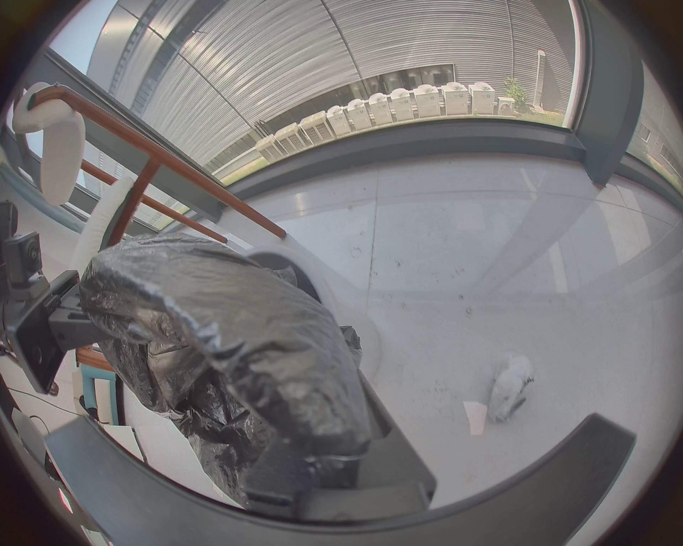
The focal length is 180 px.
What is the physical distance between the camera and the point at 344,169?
0.54m

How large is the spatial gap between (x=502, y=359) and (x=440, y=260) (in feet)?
0.72

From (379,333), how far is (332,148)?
0.55 metres

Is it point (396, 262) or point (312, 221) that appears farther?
point (312, 221)

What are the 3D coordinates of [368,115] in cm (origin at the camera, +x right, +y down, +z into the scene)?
(8.1, -45.6, 42.8)

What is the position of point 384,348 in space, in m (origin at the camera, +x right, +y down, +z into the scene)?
(0.083, 0.141, 0.331)

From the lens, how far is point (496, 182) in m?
0.33

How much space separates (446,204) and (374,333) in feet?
1.06

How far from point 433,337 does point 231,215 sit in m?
0.91

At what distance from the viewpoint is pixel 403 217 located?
403 millimetres

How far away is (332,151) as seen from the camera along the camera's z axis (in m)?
0.51

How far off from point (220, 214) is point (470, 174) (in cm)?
102.7

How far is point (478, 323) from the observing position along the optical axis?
27.5cm

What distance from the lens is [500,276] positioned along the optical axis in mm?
279

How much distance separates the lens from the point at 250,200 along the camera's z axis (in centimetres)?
71.7

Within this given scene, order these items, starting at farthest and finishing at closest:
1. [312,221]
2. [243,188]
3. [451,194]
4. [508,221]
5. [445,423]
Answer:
[243,188] > [312,221] > [451,194] > [508,221] > [445,423]

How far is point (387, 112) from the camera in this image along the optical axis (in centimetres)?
41.0

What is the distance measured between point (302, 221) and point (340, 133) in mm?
311

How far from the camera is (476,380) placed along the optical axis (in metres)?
0.24

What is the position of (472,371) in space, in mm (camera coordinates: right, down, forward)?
(227, 169, 253)

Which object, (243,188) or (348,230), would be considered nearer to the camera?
(348,230)

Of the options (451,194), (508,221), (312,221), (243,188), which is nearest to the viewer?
(508,221)

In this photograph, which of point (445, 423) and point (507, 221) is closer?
point (445, 423)
